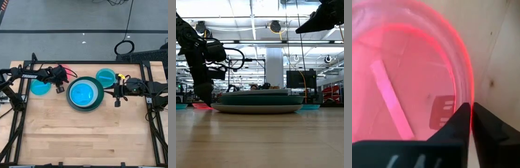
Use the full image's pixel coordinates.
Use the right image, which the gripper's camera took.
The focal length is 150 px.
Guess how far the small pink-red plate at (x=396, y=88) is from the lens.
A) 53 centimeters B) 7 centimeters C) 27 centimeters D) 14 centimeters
D) 14 centimeters
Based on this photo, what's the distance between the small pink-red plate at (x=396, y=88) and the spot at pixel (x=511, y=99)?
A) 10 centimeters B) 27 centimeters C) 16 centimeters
A) 10 centimeters
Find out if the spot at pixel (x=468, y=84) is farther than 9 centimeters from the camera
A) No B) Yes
B) Yes
